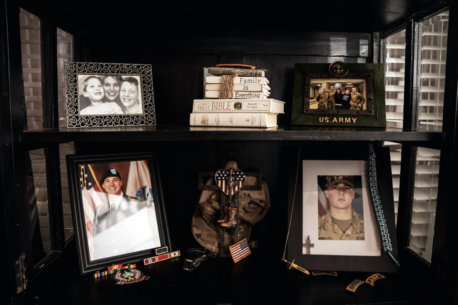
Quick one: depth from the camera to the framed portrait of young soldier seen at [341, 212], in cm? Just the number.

118.4

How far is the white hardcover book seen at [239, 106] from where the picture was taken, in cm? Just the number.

111.4

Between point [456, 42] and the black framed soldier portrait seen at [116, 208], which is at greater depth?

black framed soldier portrait seen at [116, 208]

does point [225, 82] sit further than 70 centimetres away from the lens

yes

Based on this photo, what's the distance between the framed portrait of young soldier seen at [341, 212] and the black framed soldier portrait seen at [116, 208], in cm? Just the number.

58.1

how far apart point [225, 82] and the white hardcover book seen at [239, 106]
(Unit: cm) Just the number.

7.9

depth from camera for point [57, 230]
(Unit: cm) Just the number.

118.2

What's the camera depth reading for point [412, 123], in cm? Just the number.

118.2

